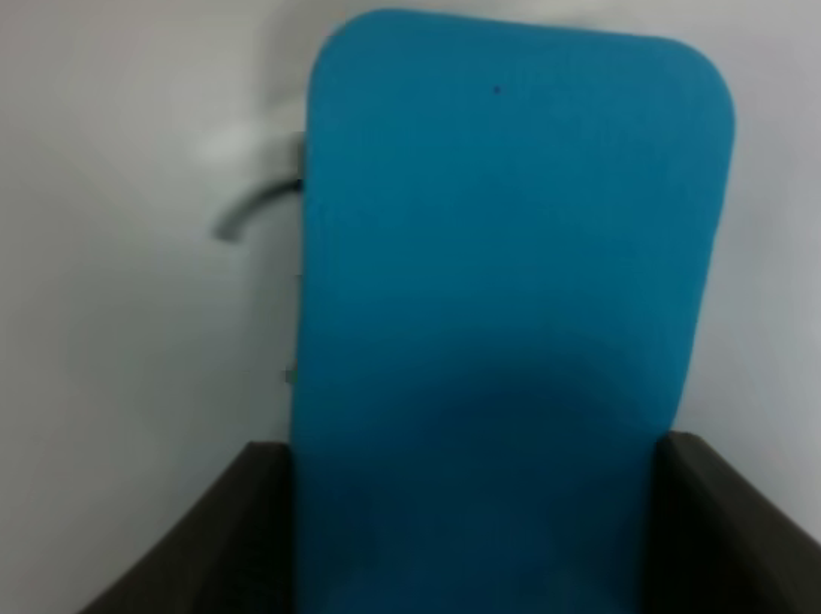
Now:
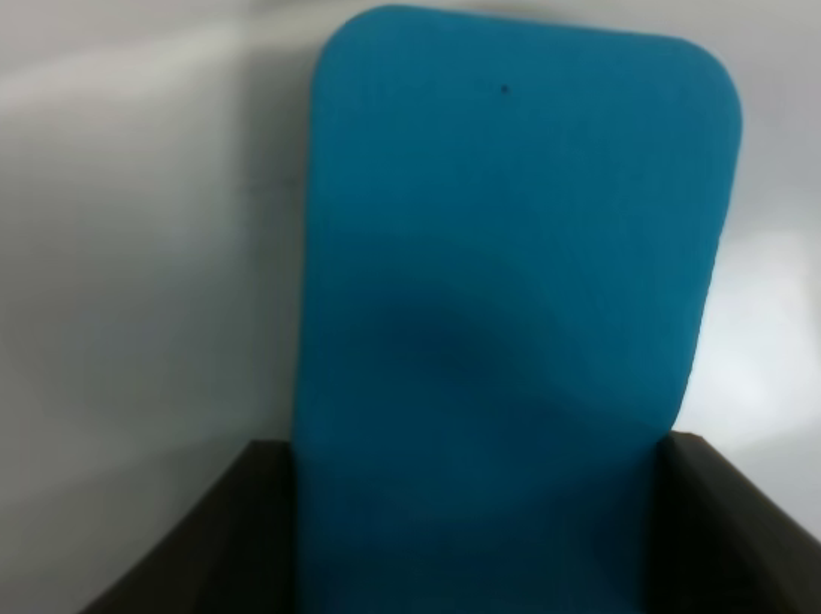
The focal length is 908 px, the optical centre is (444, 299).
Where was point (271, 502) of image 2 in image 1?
on the gripper
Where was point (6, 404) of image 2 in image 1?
[194, 263]
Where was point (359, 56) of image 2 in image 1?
moved
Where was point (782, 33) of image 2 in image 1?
out of view
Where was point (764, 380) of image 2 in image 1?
out of view
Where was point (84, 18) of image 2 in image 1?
out of view
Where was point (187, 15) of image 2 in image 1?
out of view
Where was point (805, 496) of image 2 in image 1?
out of view
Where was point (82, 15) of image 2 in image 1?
out of view
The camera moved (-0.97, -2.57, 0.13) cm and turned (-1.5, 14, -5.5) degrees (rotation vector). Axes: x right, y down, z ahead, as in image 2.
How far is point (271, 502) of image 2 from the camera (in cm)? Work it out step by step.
In image 1: it moves with the camera, so can't triangulate
Estimated depth ≈ 10.2 cm
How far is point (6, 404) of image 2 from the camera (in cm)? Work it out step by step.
In image 1: (194, 263)
Lens distortion: small
With the camera's turn undone = (194, 263) rotated by (1.5, -14, 5.5) degrees = (-61, 196)
Disparity in y = 196 − 404 = -208 px
Pixels from centre = 196 − 299 = -103 px
Depth = (focal length × move down − pixels from centre × move ahead) ÷ disparity = (908 × (-2.57) − (-103) × 0.13) ÷ (-208) = (-2333.56 − (-13.39)) ÷ (-208) = -2320.17 ÷ (-208) = 11.2 cm
